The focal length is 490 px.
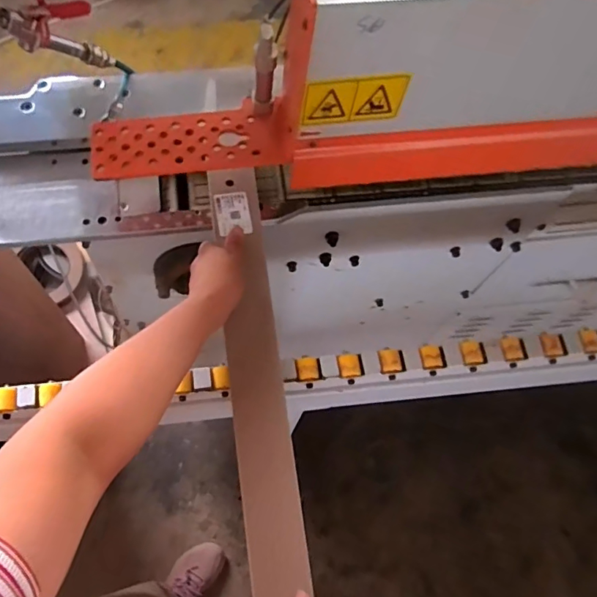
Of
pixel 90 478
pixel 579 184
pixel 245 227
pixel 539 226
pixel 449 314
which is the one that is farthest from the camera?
pixel 449 314

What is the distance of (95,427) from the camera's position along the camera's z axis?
14.10 inches

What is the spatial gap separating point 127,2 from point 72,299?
4.759 feet

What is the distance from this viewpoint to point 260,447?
1.659ft

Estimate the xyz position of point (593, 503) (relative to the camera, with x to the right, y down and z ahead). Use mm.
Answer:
(927, 663, 1577)

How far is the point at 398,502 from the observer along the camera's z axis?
1552 mm

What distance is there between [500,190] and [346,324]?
1.401 feet

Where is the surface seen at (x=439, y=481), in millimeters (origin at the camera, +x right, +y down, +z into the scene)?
(447, 599, 1561)

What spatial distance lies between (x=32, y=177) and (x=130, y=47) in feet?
5.314

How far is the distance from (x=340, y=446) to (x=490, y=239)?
82.9cm

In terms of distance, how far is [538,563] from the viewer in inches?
61.49

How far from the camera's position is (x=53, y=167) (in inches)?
26.02

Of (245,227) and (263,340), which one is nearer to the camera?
(263,340)

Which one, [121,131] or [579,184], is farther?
[579,184]

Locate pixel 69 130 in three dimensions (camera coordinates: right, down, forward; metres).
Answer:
(-0.318, -0.226, 0.691)

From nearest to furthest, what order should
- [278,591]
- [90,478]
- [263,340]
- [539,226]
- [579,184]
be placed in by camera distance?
[90,478], [278,591], [263,340], [579,184], [539,226]

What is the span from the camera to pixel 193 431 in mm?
1458

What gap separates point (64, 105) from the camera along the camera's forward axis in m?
0.687

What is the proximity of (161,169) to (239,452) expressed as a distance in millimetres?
343

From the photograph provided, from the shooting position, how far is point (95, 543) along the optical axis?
1.285 metres

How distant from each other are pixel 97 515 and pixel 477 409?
4.000 ft

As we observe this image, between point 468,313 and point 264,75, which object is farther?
point 468,313

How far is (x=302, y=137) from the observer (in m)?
0.583
